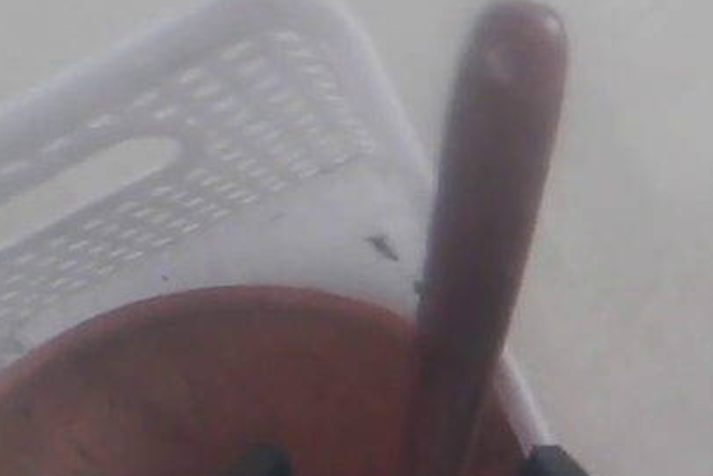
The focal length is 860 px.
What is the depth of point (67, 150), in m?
0.159
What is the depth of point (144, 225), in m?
0.211
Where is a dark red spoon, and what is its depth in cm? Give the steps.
Position in the image: (468, 301)
Opposite edges: (424, 285), (516, 304)
Size in the image = √((516 - 424)² + (304 - 285)²) = 94 px
Actual size ≈ 2.4 cm
Depth = focal length · actual size / size in the image = 860 · 2.4 / 94 = 22.0 cm
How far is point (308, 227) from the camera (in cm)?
22.5
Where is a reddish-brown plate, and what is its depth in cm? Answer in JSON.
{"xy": [118, 422], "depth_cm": 18.5}
